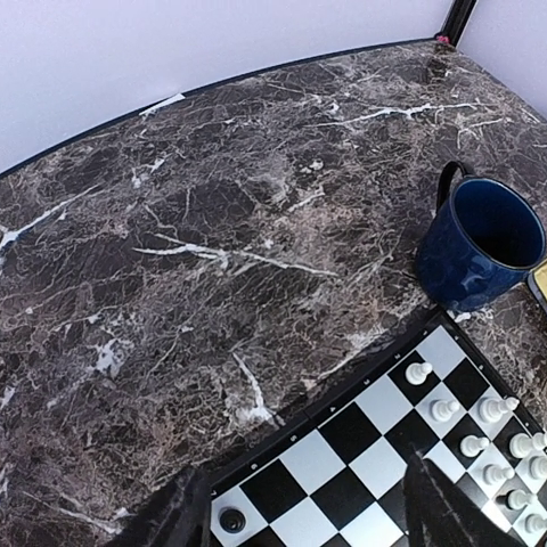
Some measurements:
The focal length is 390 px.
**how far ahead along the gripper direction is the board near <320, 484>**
8.9 centimetres

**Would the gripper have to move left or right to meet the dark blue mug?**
right

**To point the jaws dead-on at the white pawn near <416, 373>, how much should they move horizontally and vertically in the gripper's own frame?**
right by 8.1 centimetres, down by 8.6 centimetres

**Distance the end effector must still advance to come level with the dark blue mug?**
24.7 centimetres

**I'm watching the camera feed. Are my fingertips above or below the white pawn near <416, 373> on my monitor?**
below

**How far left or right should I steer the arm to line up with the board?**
right by 1.1 centimetres

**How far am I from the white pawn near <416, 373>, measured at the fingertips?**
19.4 centimetres

